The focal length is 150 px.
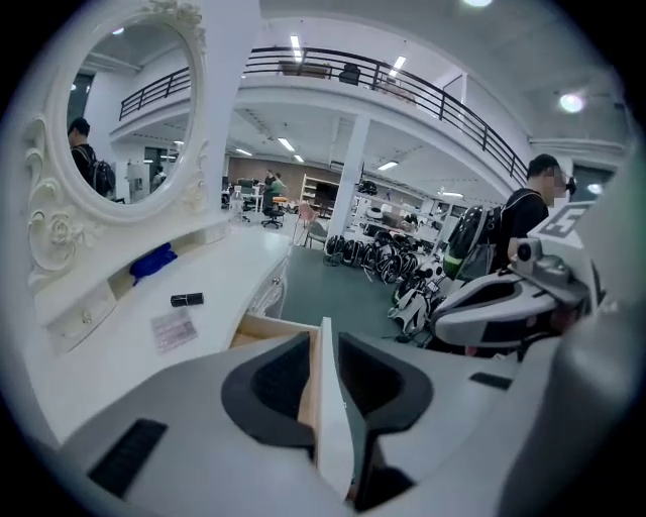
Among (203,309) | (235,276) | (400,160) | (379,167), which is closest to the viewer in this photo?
(203,309)

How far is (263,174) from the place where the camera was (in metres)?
4.761

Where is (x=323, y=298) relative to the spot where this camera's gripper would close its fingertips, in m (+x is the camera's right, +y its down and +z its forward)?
(0.014, 0.385, 1.544)

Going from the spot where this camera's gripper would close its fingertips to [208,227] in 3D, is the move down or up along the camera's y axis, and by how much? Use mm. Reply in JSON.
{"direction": "up", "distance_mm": 176}

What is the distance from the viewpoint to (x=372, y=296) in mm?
1879

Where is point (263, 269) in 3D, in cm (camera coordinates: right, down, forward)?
(-18.8, 3.3, 47.9)

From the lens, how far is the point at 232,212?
65.3 centimetres

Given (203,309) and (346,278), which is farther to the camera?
(346,278)

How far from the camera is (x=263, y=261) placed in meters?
0.525

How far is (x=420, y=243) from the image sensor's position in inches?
116.71

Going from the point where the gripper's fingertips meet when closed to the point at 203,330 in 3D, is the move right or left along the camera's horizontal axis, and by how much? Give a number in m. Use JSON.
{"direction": "left", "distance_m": 0.235}

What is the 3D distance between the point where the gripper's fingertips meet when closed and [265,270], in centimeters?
41.5

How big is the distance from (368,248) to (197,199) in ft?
7.608

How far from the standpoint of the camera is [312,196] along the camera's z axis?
4.791 m

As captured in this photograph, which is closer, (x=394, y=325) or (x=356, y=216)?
(x=394, y=325)

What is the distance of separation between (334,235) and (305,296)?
1.317 m

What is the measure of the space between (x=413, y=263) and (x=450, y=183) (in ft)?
10.607

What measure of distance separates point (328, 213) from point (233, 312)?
15.945 feet

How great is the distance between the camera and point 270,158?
4.561 m

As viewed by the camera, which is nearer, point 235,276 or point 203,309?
point 203,309

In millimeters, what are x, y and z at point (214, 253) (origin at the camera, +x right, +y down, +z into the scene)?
(-388, -18, 487)

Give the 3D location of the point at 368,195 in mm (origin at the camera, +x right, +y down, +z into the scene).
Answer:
(814, -1095, 2440)

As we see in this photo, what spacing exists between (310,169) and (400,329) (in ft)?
16.666

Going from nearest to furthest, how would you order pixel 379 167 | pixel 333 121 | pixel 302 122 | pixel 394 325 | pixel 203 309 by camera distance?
pixel 203 309 → pixel 394 325 → pixel 333 121 → pixel 302 122 → pixel 379 167

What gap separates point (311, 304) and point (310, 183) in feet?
14.187

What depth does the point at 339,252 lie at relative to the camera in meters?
2.418

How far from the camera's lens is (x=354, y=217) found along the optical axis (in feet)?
8.924
